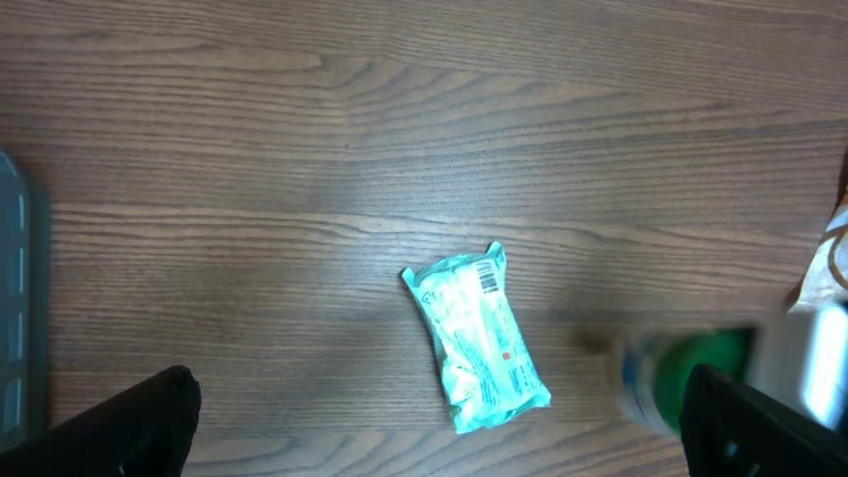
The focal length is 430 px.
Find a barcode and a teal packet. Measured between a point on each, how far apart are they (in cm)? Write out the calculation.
Barcode: at (484, 265), depth ≈ 32.1 cm
Teal packet: at (493, 384), depth ≈ 30.9 cm
Gap across the image ≈ 8.5 cm
Depth gap = 32.1 - 30.9 = 1.2 cm
Straight-line distance = √(gap across the image² + depth gap²) = √(8.5² + 1.2²) = 8.6 cm
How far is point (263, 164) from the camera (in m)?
0.316
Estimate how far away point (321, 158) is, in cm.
32.4
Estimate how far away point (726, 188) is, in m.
0.391
